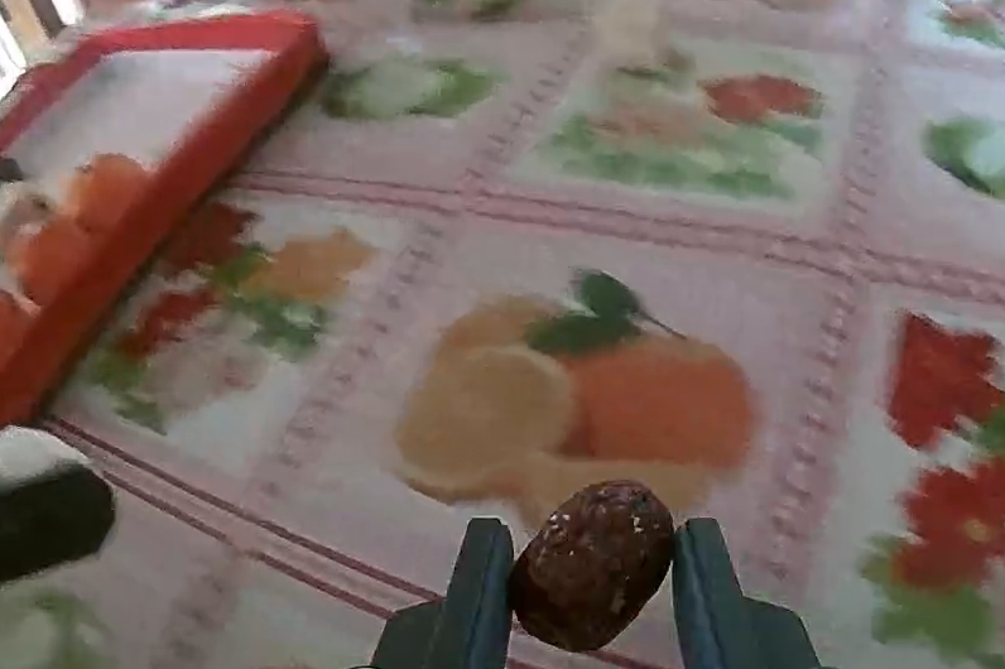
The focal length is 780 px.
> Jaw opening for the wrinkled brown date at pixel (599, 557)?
0.8 in
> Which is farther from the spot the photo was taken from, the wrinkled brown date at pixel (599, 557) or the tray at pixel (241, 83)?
the tray
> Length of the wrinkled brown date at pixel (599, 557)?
1.1 in
